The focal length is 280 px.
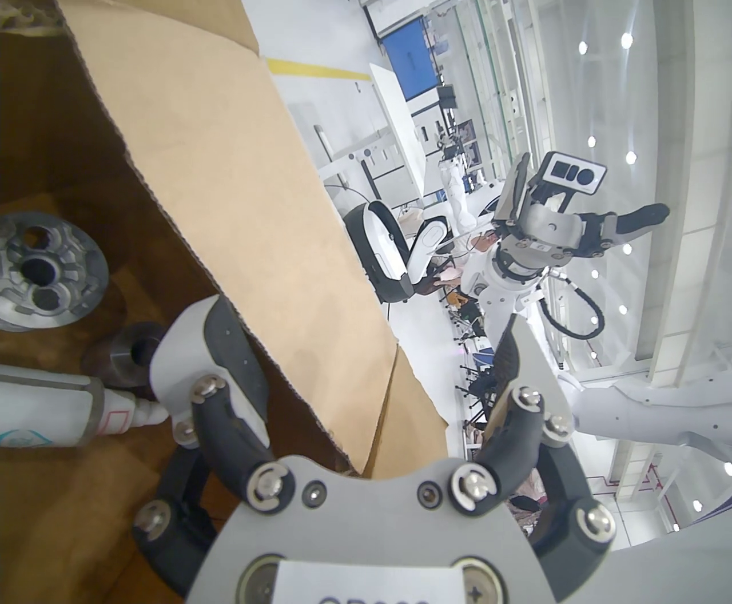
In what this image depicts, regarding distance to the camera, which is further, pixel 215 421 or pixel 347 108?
pixel 347 108

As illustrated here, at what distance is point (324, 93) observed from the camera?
2.297 metres

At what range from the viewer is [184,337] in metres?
0.081

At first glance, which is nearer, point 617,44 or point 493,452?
point 493,452

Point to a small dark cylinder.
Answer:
(129, 354)

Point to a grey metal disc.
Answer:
[40,275]

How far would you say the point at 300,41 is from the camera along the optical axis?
2125mm

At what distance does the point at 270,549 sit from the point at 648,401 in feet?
2.016

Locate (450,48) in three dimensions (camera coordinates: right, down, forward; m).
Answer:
(1.440, -4.759, 4.848)

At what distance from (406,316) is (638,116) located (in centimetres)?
475.9

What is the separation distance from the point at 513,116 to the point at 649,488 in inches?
289.59

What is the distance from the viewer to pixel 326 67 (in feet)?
8.246

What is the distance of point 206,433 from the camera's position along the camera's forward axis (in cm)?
6.5

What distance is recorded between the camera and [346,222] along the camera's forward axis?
181.7 centimetres

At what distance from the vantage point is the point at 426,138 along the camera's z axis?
2472 mm

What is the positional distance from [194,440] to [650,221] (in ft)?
1.070

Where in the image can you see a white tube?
(51, 409)

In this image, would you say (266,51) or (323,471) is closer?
(323,471)

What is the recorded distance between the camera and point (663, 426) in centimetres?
40.0

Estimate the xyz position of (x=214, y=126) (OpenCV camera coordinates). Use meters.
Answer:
(-0.069, -0.077, 0.114)
